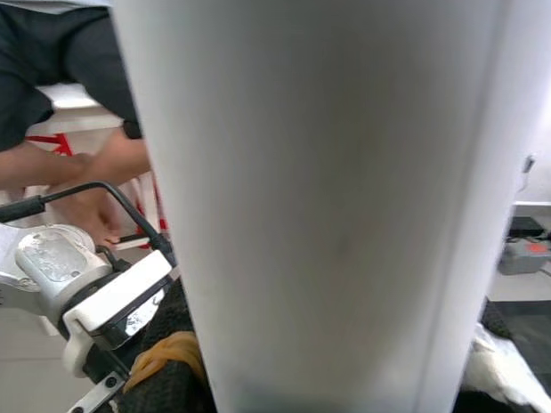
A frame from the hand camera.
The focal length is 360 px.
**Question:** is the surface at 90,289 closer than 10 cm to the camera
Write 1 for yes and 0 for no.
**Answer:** 0

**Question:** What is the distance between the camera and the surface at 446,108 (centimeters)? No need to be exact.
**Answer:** 4 cm

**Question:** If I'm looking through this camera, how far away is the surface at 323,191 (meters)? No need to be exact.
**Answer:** 0.04 m

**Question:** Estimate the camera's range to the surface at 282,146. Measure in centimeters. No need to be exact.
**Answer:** 4 cm

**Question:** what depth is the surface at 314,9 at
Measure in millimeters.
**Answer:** 35 mm

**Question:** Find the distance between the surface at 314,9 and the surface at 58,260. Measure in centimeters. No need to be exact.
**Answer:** 27 cm

